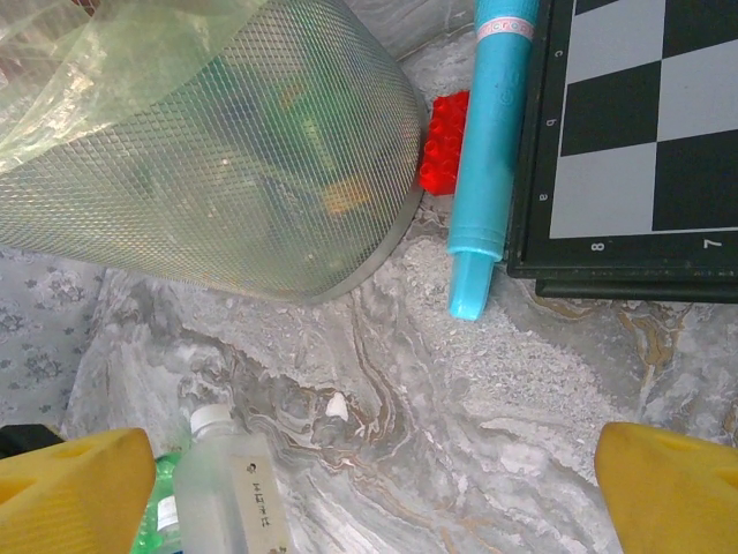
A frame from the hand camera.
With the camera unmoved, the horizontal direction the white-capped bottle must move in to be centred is right.
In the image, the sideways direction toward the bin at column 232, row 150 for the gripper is left.
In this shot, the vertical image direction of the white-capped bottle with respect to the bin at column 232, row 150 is down.
